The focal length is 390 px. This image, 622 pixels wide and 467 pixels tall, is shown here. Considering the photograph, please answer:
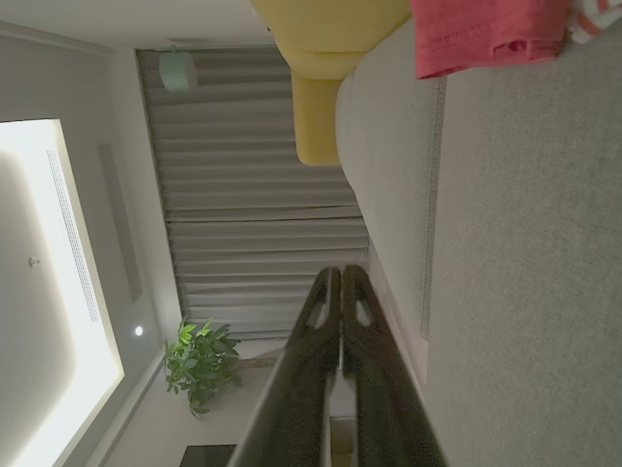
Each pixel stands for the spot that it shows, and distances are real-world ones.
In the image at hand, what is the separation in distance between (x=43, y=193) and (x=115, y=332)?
1.345m

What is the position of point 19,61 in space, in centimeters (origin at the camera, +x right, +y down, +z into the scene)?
(-179.7, -105.9, 248.1)

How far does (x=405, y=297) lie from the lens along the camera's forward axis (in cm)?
67.4

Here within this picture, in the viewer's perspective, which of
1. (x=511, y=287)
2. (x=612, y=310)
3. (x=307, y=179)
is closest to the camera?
(x=612, y=310)

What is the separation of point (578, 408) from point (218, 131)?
373.3 cm

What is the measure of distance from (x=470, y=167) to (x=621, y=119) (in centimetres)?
14.2

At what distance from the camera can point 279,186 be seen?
12.367ft

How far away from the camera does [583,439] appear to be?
15.5cm

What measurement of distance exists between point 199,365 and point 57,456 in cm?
112.7

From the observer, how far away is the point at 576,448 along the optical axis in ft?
0.521

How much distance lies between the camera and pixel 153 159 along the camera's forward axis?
3.683 metres

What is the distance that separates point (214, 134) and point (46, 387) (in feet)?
7.876

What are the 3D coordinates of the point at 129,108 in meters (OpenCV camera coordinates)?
(-1.587, -1.098, 3.522)

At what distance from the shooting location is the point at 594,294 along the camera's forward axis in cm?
14.9

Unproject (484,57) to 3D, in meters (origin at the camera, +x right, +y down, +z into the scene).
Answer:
(0.089, -0.090, 0.194)

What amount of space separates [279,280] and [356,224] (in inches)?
39.57

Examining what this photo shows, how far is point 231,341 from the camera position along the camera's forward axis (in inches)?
139.18

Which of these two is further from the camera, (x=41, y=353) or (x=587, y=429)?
(x=41, y=353)

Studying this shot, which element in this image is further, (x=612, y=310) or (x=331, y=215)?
(x=331, y=215)

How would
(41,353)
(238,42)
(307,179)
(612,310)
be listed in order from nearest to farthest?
(612,310) → (41,353) → (238,42) → (307,179)

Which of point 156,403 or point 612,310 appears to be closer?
point 612,310

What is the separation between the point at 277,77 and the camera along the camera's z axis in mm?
3463

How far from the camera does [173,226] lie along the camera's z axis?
392.2cm
